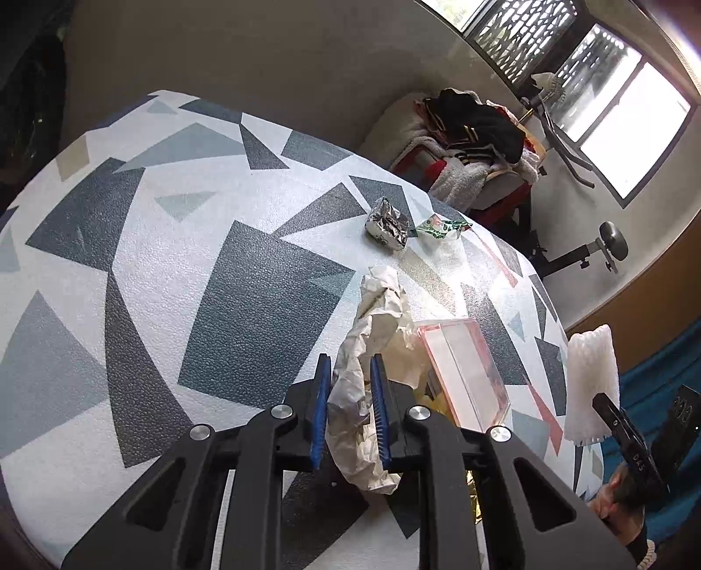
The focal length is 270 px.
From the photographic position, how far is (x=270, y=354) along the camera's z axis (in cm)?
16.9

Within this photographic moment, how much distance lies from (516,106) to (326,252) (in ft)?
5.857

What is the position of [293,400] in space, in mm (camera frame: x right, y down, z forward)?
(-20, 39, 90)

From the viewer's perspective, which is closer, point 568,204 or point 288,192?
point 288,192

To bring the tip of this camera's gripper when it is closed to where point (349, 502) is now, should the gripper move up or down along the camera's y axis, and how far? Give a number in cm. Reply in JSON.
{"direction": "down", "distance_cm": 9.8}

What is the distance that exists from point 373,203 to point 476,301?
0.188m

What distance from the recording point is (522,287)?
0.451 metres

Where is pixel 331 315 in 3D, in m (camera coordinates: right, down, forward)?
(-0.013, 0.018, 0.211)

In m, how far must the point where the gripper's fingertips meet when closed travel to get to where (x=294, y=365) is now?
0.057

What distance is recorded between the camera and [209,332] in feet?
0.514

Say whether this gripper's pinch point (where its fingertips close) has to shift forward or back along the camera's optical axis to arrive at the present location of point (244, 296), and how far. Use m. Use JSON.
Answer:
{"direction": "forward", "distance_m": 0.053}

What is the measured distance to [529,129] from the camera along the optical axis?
47.31 inches

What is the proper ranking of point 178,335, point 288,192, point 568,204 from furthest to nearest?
point 568,204
point 288,192
point 178,335

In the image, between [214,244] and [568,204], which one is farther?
[568,204]

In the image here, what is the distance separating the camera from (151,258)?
0.524 feet

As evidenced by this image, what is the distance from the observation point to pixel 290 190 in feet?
0.920

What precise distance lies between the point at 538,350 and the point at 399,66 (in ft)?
3.674

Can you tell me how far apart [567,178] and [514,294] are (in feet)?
4.508

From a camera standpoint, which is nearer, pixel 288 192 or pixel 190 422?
pixel 190 422

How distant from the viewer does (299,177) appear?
301 mm

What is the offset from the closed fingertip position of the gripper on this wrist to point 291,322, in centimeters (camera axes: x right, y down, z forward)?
(-4.1, -1.3, 6.0)

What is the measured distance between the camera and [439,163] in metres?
0.874

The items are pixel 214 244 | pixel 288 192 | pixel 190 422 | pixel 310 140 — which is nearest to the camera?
pixel 190 422

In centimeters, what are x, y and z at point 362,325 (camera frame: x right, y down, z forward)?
(0.7, 1.7, 13.3)

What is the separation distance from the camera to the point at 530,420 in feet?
0.819

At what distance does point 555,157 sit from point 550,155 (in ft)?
0.117

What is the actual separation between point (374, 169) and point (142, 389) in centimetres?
43.5
